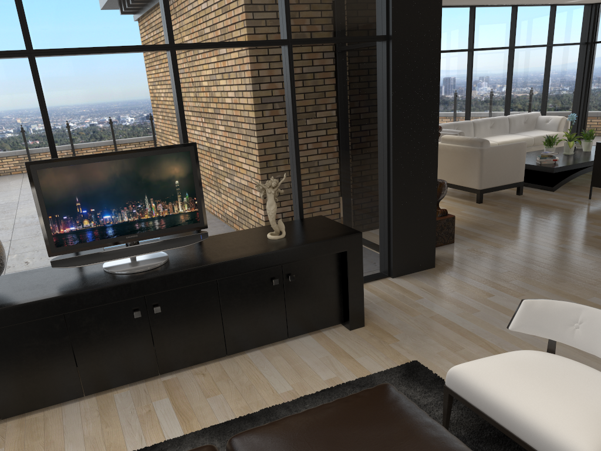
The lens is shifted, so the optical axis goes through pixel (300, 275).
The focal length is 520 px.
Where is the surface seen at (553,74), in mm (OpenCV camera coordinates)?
(5008, -3968, 10269)

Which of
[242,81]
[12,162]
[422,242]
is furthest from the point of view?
[422,242]

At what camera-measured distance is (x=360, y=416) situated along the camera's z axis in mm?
2112

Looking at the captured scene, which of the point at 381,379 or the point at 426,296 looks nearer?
the point at 381,379

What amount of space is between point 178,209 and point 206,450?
1768 mm

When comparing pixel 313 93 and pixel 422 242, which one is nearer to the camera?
pixel 313 93

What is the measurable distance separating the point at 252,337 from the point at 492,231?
11.6ft

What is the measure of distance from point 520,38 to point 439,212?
6220 mm

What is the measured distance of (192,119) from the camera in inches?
145

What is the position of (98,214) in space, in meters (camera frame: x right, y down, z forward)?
(-1.22, -0.37, 3.14)

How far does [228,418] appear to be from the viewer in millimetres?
2956

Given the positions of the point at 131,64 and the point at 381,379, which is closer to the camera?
the point at 381,379

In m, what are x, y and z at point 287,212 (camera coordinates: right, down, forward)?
(-0.11, -0.51, 4.22)

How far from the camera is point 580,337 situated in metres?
2.48

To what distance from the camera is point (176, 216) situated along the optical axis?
3348 mm

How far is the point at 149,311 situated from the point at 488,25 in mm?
8772

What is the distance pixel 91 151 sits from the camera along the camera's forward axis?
346 cm

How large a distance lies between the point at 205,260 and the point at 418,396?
155 centimetres

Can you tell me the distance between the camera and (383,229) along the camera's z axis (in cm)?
469

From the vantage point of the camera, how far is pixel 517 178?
7266mm

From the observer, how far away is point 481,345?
139 inches

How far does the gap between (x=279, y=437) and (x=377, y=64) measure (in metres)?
3.25

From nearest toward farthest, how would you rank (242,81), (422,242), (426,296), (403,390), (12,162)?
(403,390), (12,162), (242,81), (426,296), (422,242)
